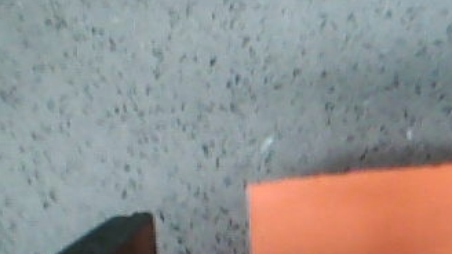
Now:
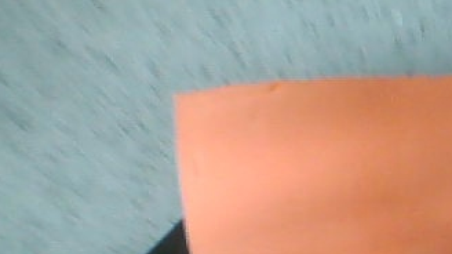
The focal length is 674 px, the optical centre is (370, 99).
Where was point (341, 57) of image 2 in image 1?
[360, 57]
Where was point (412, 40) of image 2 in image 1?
[439, 47]
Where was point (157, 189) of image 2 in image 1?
[148, 182]
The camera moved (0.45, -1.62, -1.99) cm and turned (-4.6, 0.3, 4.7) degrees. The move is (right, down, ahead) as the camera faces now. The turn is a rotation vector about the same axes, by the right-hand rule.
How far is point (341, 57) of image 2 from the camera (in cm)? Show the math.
In image 1: (360, 57)
Lens distortion: small
With the camera's turn undone = (360, 57) rotated by (4.6, -0.3, -4.7) degrees = (351, 3)
Disparity in y = 3 - 57 = -54 px
Pixels from centre = 3 - 99 = -96 px
Depth = (focal length * move down - pixels from centre * move ahead) / disparity = (674 * (-1.62) - (-96) * (-1.99)) / (-54) = (-1091.88 - 191.04) / (-54) = -1282.92 / (-54) = 23.8 cm
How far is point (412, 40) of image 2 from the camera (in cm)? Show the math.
In image 1: (439, 47)
Lens distortion: small
With the camera's turn undone = (439, 47) rotated by (4.6, -0.3, -4.7) degrees = (429, -13)
Disparity in y = -13 - 40 = -53 px
Pixels from centre = -13 - 99 = -112 px
Depth = (focal length * move down - pixels from centre * move ahead) / disparity = (674 * (-1.62) - (-112) * (-1.99)) / (-53) = (-1091.88 - 222.88) / (-53) = -1314.76 / (-53) = 24.8 cm
